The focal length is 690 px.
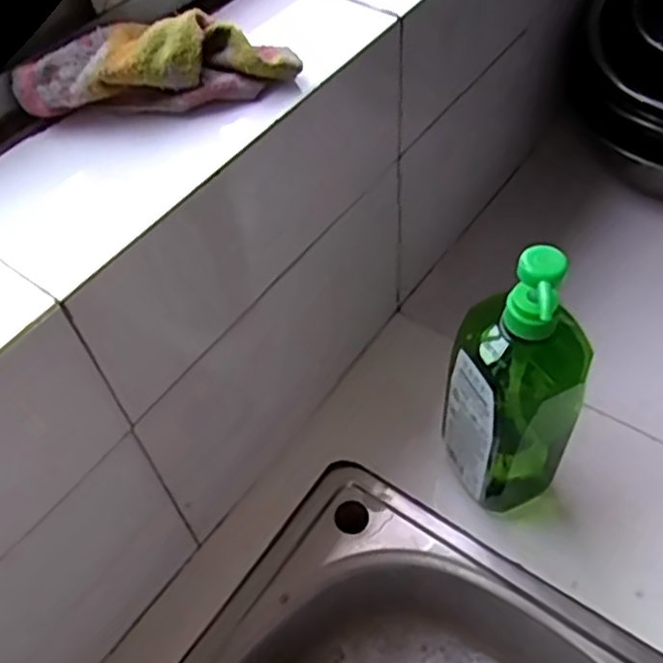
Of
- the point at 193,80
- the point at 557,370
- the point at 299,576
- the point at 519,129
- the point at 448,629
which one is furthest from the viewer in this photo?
the point at 519,129

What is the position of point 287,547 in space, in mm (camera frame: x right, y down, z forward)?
(-39, 191, 617)

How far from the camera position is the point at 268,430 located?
0.765 m

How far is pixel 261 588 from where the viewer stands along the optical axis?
0.602 metres

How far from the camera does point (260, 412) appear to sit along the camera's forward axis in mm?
761

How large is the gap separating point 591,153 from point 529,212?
3.94 inches

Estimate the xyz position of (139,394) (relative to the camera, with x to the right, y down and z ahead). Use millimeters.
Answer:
(-206, 67, 740)

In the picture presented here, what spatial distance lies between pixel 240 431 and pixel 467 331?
343 millimetres

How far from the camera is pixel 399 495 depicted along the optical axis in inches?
25.03

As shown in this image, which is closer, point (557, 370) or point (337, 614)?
point (557, 370)

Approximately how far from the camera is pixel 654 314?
84.4cm

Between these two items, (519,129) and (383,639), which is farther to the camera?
(519,129)

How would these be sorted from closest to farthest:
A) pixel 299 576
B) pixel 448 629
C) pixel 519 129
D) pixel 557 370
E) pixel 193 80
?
pixel 193 80, pixel 557 370, pixel 299 576, pixel 448 629, pixel 519 129

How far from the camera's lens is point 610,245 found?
0.850 m

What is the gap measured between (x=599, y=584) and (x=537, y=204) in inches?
18.63

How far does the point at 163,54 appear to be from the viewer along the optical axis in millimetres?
416

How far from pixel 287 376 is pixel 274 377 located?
0.59 inches

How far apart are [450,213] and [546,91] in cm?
18.4

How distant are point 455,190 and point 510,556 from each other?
1.540ft

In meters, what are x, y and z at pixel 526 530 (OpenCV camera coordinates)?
(0.169, 0.173, 0.609)

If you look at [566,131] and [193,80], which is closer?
[193,80]

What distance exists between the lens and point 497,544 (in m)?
0.601

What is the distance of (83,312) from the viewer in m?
0.699
